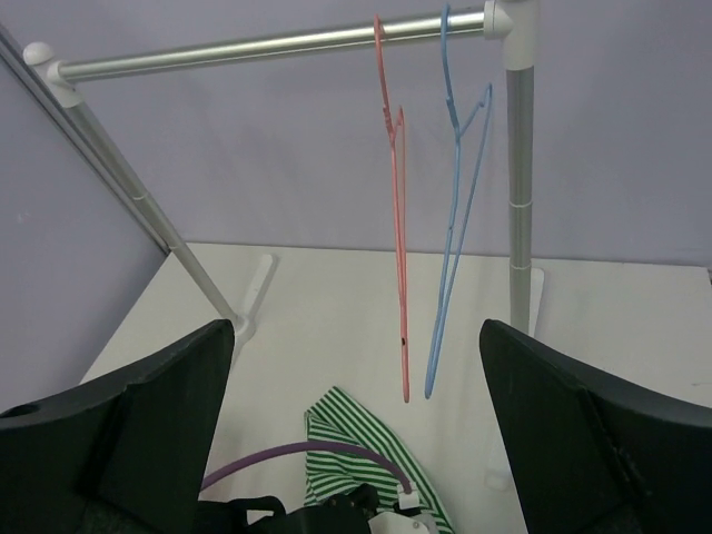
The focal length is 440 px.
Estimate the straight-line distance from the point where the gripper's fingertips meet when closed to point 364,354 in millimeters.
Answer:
611

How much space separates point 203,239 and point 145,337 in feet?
0.887

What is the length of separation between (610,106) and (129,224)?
0.968 metres

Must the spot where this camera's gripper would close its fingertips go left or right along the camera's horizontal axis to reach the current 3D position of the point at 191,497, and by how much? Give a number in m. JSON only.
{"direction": "left", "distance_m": 0.043}

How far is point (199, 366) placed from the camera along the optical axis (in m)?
0.118

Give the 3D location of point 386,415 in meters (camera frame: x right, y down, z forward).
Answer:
(0.040, 0.221, 0.668)

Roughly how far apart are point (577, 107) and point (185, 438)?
616 millimetres

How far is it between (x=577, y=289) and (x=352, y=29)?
1.916ft

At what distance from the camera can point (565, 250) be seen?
2.505 feet

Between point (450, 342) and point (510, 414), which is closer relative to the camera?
point (510, 414)

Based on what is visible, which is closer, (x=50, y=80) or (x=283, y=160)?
(x=50, y=80)

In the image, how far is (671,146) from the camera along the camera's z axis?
1.866 feet

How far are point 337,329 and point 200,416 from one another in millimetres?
679

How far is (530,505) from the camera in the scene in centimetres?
10.8

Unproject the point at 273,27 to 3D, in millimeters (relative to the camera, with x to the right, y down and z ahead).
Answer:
(-120, -335, 592)

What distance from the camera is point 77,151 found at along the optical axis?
0.865m

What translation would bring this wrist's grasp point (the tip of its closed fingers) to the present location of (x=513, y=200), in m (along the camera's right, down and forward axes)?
(0.145, -0.086, 0.257)

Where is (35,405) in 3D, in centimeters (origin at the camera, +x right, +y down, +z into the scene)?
(-6.0, 2.5, 7.9)

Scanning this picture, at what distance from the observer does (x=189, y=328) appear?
884 mm

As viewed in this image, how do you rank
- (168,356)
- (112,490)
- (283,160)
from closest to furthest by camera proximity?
(112,490), (168,356), (283,160)

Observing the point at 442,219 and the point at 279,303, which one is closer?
the point at 442,219

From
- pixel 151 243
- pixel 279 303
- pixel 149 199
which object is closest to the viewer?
pixel 149 199

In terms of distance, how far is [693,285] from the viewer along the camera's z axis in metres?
0.684

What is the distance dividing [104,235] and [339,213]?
1.729 feet

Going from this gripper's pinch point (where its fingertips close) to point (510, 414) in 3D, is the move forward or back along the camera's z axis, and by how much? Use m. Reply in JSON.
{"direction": "back", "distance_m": 0.028}

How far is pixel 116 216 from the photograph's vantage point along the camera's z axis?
3.157ft

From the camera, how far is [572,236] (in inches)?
28.92
